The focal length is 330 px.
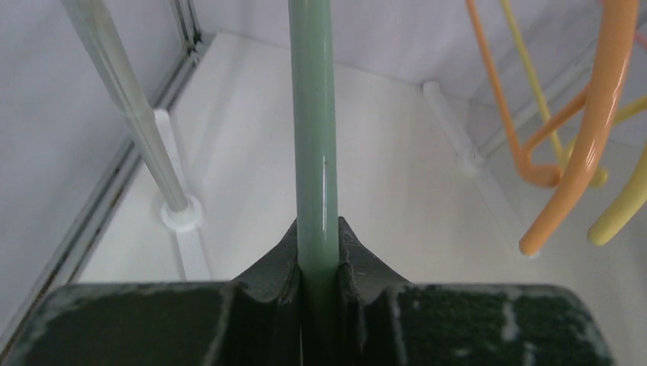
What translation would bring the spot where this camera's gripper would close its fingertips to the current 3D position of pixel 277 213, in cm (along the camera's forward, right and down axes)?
(36.5, -7.3, 2.8)

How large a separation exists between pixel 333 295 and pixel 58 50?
1.605 ft

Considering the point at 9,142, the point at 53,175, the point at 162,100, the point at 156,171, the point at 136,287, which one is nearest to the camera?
the point at 136,287

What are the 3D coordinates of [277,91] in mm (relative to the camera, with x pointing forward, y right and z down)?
(618, -90, -176)

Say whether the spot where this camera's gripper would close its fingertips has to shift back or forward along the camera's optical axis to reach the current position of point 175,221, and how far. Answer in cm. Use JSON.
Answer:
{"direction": "forward", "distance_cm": 30.6}

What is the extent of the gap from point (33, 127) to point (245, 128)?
281 millimetres

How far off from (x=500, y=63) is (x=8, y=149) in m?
0.740

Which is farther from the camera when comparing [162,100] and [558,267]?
[162,100]

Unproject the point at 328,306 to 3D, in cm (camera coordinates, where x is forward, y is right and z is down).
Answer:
(9.2, 0.1, 3.5)

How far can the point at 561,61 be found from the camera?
0.566 meters

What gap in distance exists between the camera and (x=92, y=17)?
0.190 meters

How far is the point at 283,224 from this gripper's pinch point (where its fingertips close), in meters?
0.366

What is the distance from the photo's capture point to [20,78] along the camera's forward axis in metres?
0.363

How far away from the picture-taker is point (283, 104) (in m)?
0.607

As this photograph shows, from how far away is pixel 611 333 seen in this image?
1.654 ft

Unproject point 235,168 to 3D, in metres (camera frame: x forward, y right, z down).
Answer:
(0.537, -0.147, -0.026)

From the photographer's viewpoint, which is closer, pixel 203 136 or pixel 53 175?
pixel 53 175

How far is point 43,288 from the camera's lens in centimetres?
45.0

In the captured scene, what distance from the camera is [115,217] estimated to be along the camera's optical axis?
0.476 metres

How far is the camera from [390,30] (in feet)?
1.927

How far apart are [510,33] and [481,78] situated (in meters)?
0.101

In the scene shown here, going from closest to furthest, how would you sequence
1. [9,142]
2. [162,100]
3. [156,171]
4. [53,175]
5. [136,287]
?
[136,287] → [156,171] → [9,142] → [53,175] → [162,100]

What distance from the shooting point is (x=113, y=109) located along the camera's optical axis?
1.703 ft

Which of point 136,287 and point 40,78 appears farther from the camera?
point 40,78

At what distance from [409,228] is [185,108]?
0.436 m

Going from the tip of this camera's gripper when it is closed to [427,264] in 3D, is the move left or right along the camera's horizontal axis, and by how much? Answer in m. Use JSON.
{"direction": "right", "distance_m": 0.162}

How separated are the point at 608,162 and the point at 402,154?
0.441 meters
